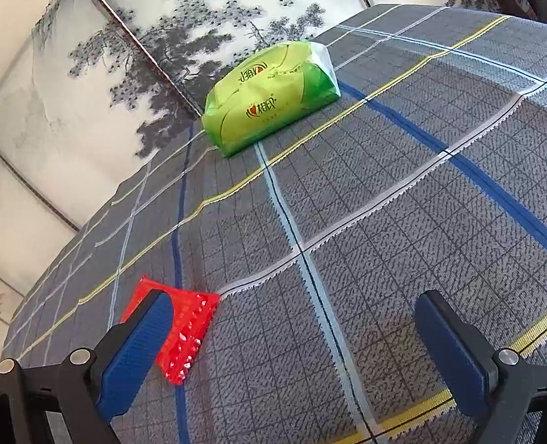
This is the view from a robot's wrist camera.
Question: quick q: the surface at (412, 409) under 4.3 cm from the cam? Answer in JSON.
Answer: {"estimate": false}

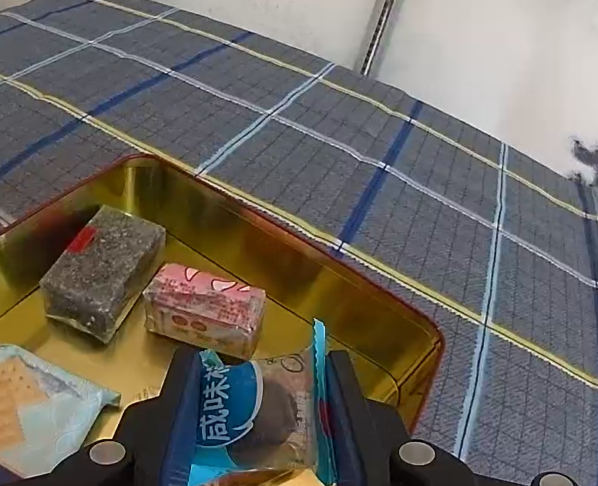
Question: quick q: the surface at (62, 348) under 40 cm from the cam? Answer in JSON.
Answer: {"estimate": true}

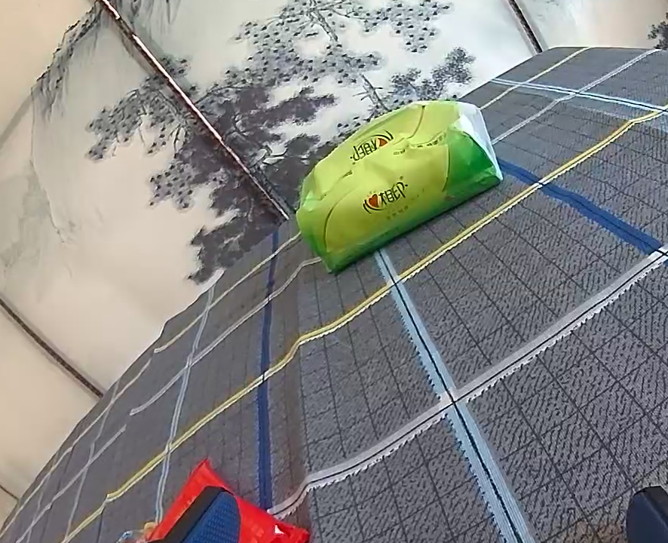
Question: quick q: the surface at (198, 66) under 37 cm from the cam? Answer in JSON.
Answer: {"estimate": false}

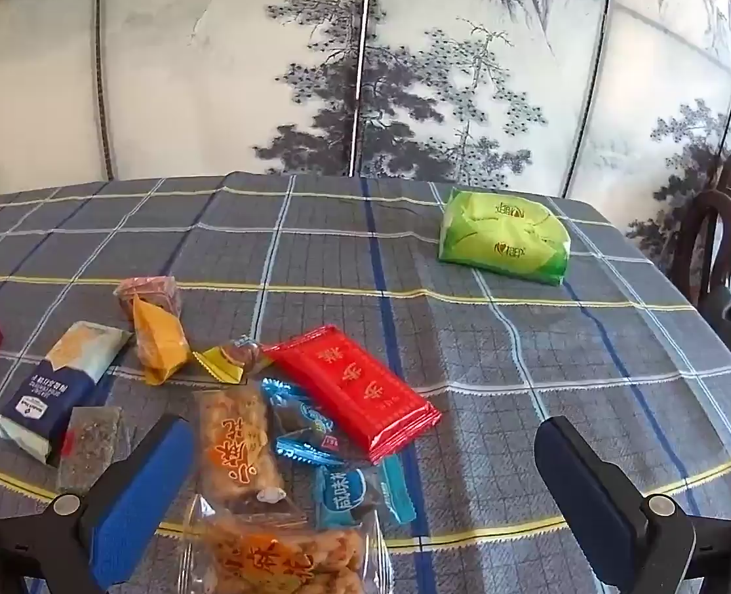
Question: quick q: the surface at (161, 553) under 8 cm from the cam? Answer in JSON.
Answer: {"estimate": false}

